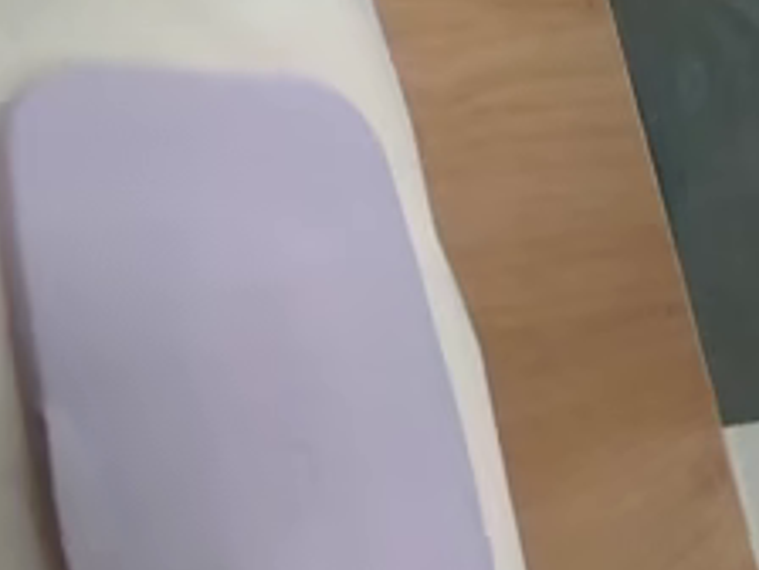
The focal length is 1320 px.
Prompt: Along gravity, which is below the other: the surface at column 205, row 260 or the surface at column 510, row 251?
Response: The surface at column 510, row 251

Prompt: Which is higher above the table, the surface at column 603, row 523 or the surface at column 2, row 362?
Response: The surface at column 2, row 362

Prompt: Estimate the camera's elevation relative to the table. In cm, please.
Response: 20.2 centimeters

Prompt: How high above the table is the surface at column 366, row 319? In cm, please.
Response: 7.5 centimeters

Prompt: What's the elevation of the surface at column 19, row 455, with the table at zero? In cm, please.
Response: 7.1 centimeters

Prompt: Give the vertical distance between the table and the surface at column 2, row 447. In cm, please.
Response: 7.1 centimeters

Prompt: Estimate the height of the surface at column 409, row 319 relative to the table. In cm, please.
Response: 7.5 centimeters

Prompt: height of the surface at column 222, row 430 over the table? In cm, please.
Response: 7.6 centimeters

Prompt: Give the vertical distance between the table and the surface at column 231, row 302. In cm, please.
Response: 7.5 centimeters

